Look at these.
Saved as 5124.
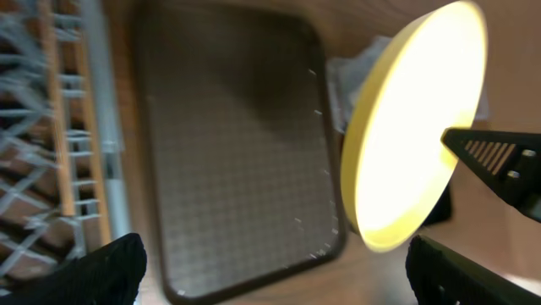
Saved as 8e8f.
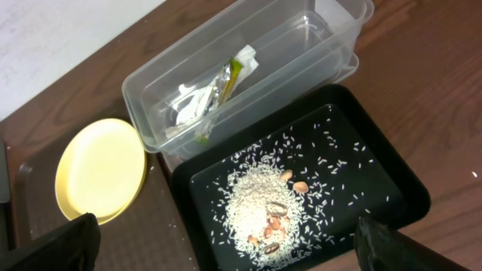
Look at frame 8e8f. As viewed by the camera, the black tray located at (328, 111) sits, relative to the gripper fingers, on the right.
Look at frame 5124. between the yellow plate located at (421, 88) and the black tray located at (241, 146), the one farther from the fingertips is the black tray.
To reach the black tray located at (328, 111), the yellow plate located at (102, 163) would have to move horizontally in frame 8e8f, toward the right.
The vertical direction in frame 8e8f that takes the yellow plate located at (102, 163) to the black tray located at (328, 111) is up.
